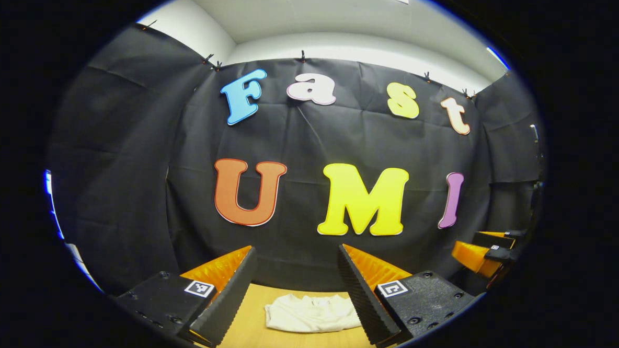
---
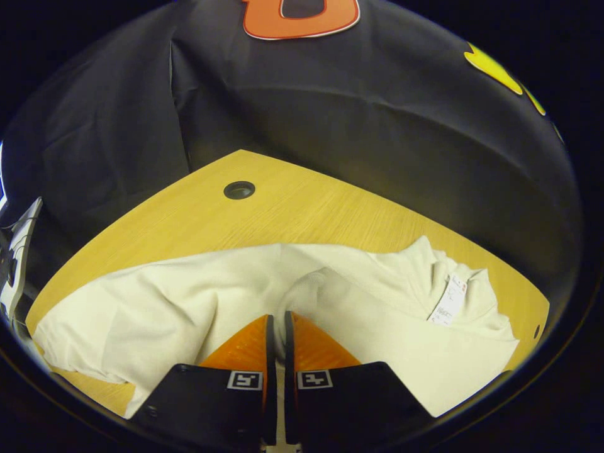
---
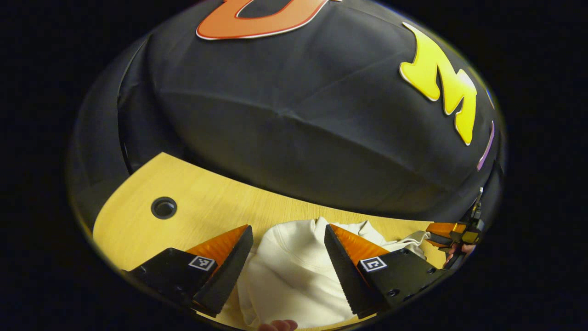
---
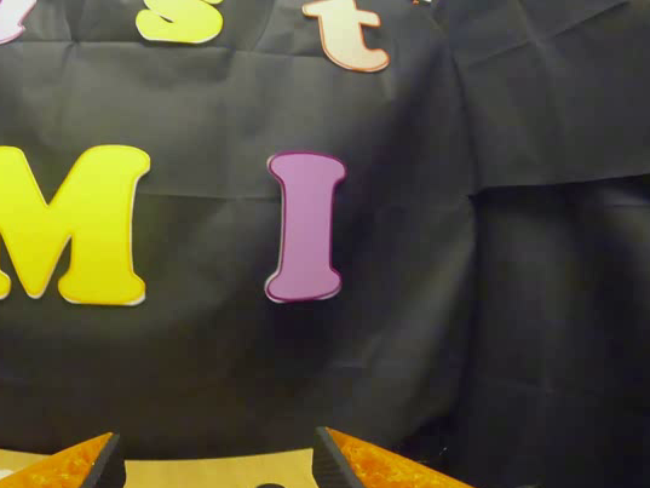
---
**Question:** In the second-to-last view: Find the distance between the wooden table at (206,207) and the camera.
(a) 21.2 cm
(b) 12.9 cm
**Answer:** a

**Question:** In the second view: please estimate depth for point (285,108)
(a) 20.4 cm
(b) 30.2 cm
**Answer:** b

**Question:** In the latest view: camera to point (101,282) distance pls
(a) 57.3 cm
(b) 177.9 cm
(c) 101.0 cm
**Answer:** a

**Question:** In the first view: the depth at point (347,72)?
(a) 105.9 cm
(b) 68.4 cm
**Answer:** b

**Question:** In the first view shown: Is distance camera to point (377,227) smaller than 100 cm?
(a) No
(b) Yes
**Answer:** b

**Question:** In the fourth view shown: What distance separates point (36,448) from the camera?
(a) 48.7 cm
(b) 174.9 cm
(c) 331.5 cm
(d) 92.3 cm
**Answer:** a

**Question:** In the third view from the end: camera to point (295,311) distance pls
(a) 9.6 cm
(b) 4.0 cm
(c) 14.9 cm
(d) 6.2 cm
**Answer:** c

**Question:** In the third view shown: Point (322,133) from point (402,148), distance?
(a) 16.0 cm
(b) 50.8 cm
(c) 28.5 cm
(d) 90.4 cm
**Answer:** a

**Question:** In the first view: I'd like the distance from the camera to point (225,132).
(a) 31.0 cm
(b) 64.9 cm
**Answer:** b

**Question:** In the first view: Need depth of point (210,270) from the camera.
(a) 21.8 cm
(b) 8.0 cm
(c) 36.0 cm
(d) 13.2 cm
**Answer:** b

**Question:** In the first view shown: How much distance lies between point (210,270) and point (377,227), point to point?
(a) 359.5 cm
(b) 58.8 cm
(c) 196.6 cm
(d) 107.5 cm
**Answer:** b

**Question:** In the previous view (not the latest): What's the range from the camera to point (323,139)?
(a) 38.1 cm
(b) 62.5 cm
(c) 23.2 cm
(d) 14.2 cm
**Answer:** c

